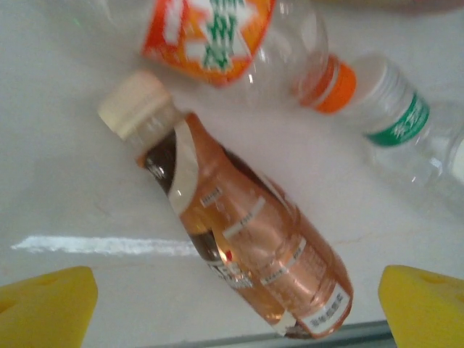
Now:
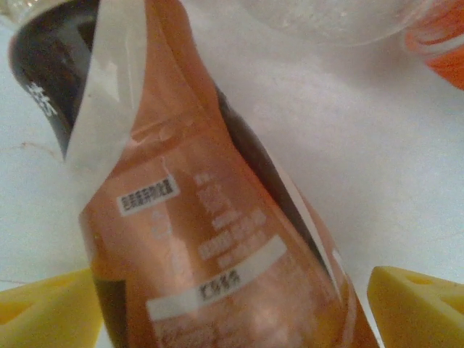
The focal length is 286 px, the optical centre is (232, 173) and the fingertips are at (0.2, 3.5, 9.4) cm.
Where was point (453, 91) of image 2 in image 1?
[325, 116]
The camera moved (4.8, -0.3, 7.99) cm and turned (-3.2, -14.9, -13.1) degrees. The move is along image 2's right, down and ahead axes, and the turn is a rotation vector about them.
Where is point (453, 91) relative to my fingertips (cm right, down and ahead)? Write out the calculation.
Same point in image 1: (325, 116)
Lens distortion: small
With the camera's turn undone = (325, 116) rotated by (3.2, 14.9, 13.1) degrees = (433, 126)
Parallax in y = 126 - 91 = 35 px
Pixels from centre = 126 - 173 = -47 px
Depth = (focal length * move down - pixels from centre * move ahead) / parallax = (286 * (-0.3) - (-47) * 7.99) / 35 = (-85.8 - (-375.53)) / 35 = 289.73 / 35 = 8.3 cm
Right of the camera = (x - centre x) * depth / focal length = (453 - 232) * 8.3 / 286 = 6.4 cm
Down from the camera = (y - centre y) * depth / focal length = (91 - 173) * 8.3 / 286 = -2.4 cm
From the fingertips = (right, down, depth) - fingertips = (6.4, -2.4, 8.3) - (0.2, 3.5, 9.4) = (6.2, -5.9, -1.1) cm
Would closing now pinch that exact spot? no
